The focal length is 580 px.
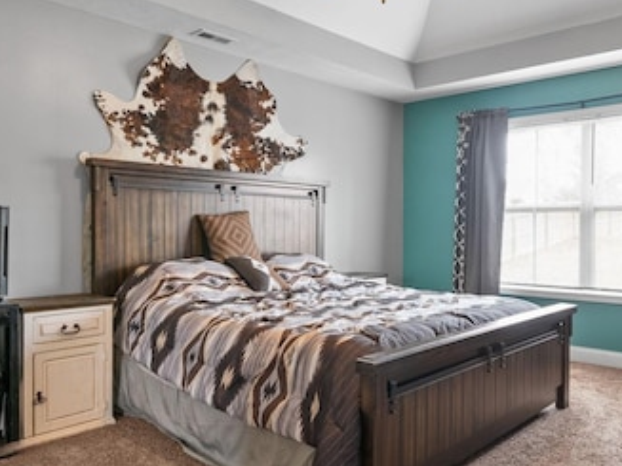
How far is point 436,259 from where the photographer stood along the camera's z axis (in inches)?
231

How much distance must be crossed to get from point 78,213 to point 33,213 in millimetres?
279

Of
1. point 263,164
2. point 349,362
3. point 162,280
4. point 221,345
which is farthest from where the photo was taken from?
point 263,164

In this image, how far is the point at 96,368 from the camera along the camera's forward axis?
10.9ft

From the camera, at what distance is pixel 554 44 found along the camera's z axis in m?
4.61

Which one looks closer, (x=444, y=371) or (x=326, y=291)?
(x=444, y=371)

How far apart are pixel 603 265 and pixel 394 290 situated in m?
2.15

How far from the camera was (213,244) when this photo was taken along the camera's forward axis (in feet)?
13.4

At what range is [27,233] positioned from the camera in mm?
3458

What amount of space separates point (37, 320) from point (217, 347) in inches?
41.4

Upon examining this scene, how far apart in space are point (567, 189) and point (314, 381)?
12.4 ft

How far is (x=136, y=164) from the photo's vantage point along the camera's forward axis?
383cm

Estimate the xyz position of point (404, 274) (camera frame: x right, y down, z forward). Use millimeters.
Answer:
(996, 450, 6149)

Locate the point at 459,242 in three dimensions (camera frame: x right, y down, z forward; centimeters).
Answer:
(144, 9, 559)

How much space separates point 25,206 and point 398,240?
3819mm

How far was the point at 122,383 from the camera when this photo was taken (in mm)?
3544

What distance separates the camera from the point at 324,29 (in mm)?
4583

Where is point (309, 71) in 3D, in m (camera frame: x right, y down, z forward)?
(-0.02, -1.38, 4.93)

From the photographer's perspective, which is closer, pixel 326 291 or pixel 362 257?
pixel 326 291

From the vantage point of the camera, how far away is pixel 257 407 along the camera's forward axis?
247 centimetres

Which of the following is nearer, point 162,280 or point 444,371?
point 444,371

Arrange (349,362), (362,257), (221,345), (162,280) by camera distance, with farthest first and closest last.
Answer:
(362,257) → (162,280) → (221,345) → (349,362)

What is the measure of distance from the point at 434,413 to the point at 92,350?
1.97 m
